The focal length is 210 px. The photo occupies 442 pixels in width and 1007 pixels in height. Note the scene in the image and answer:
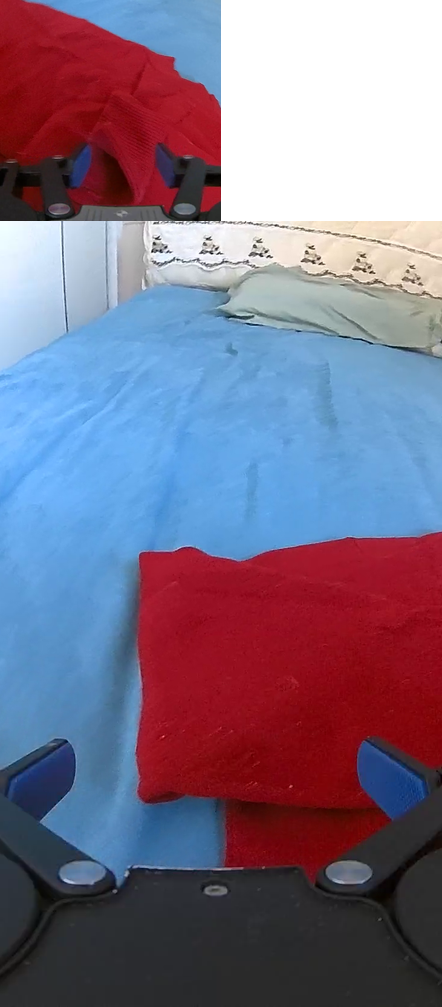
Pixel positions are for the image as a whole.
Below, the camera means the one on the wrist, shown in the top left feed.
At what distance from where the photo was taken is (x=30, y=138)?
157 mm

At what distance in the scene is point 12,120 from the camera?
0.159 meters

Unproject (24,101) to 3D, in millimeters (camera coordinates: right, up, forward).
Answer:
(-74, 8, 174)

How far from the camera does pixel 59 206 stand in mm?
62

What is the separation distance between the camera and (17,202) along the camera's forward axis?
0.195ft

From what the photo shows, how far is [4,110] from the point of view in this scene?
16.1 cm

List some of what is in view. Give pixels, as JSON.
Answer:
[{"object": "ribbed sleeve cuff", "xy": [133, 120]}]

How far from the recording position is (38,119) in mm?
170

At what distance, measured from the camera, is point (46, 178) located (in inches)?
3.08

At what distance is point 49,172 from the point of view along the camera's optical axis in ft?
0.270

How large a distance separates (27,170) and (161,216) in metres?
0.059

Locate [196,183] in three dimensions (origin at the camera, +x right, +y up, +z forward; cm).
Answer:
(3.2, -2.8, 7.3)
